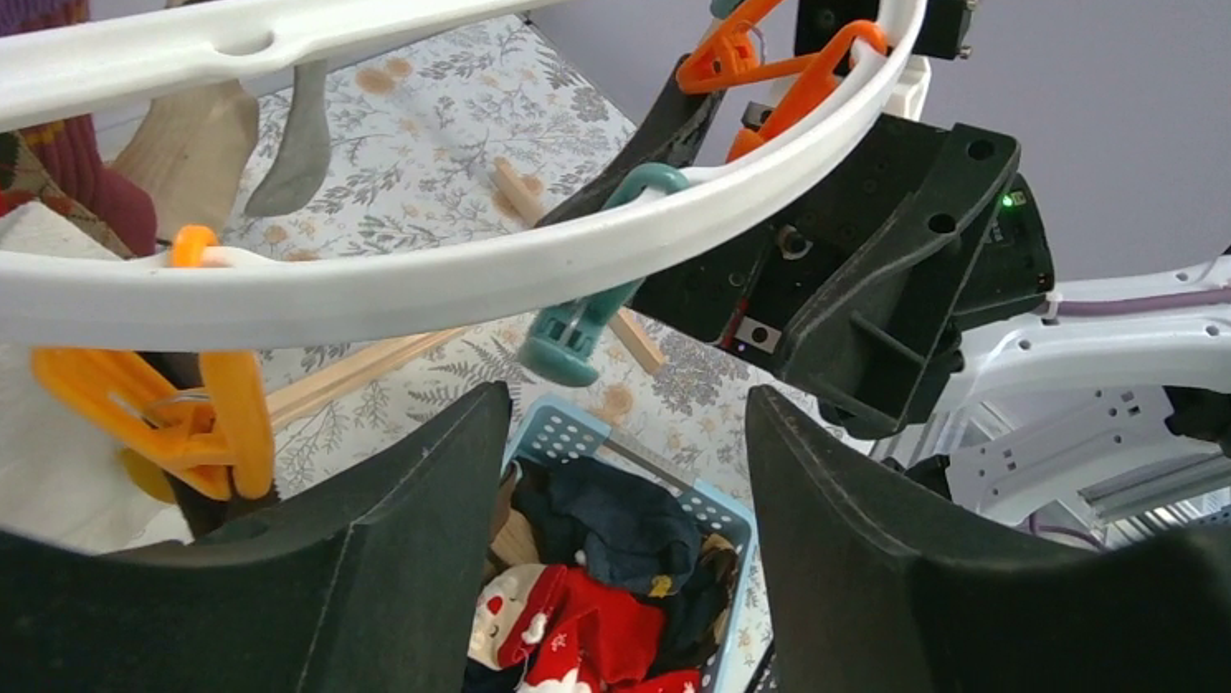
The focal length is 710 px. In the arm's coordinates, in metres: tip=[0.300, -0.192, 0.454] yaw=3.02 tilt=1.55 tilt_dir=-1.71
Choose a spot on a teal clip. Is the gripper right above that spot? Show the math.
Teal clip: pixel (585, 321)
Going straight down, the gripper lands: below the image
Offset right in the image ≈ -0.010 m
Offset up in the image ≈ 0.015 m
Image right, in the arm's axes = (cos(yaw), sin(yaw)) = (cos(3.02), sin(3.02)) = (-0.993, 0.121)
Image up, in the arm's axes = (-sin(yaw), cos(yaw)) = (-0.121, -0.993)
Move = offset right × image right + offset up × image up = -0.010 × (-0.993, 0.121) + 0.015 × (-0.121, -0.993) = (0.008, -0.016) m
New position = tip + move = (0.300, -0.192) + (0.008, -0.016) = (0.308, -0.208) m
Length of the move = √(0.008² + (-0.016)²) = 0.018 m
Lined up (within 0.02 m)? 0.018 < 0.02, so yes
